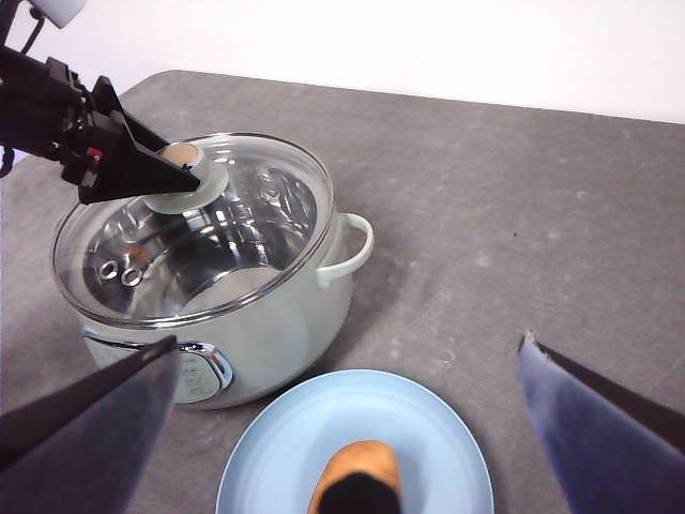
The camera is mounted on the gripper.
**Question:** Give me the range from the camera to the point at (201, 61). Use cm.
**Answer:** I'd estimate 96.9 cm.

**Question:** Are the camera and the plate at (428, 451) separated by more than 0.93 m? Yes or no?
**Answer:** No

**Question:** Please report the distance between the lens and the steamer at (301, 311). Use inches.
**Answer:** Roughly 15.2 in from the viewpoint.

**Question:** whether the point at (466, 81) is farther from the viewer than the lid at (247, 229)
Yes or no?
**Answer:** Yes

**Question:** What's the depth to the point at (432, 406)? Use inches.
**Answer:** Somewhere near 15.7 in.

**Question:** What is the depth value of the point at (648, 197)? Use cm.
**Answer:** That's 56.4 cm.

